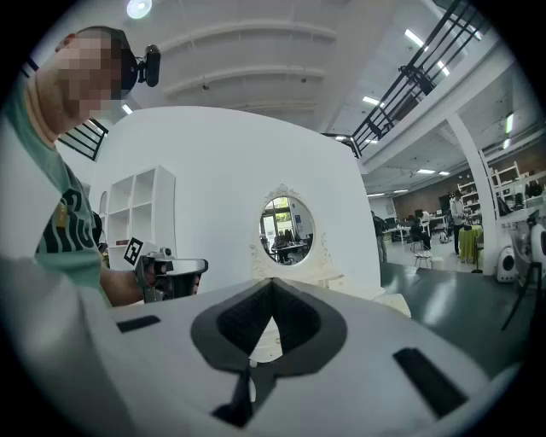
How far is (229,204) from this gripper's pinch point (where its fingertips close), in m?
0.978

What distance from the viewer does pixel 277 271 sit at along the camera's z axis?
94.9cm

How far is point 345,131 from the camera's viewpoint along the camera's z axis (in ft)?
14.083

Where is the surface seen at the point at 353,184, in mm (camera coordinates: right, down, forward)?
(811, -322, 1151)

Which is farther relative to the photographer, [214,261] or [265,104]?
[265,104]

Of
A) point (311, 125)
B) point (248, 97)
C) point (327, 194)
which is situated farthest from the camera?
point (311, 125)

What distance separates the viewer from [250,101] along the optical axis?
126.59 inches

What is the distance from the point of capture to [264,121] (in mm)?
1196

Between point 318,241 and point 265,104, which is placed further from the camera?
point 265,104

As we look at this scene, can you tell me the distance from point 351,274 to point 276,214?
33.98 inches

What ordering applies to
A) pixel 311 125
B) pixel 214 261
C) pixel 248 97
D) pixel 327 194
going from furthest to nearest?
pixel 311 125
pixel 248 97
pixel 327 194
pixel 214 261

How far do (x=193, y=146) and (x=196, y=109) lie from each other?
651 millimetres

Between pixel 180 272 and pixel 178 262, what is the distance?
1.9 cm

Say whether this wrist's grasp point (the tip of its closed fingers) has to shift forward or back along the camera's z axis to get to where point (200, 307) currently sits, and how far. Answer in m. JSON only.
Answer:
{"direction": "back", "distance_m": 0.053}

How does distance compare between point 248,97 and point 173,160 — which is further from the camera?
point 248,97

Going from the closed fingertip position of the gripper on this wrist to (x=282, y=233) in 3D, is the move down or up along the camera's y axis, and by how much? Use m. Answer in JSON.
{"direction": "down", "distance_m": 0.085}

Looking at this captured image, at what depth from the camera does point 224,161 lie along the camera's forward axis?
1.068 metres

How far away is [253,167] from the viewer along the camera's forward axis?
107.0 centimetres

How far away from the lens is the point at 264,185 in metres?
1.048

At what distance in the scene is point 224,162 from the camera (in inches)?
41.98

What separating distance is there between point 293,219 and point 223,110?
4.920 ft

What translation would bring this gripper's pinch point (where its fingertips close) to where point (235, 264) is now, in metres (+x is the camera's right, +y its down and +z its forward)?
(-0.280, 0.315, 0.837)

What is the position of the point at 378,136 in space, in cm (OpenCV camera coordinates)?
(264.7, -202.7, 237.3)

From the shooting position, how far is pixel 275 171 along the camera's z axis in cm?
107.6

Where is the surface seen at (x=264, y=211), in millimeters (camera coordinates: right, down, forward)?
(-72, -45, 1030)

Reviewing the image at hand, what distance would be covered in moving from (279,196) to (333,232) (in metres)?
0.547

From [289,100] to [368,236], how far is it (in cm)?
474.1
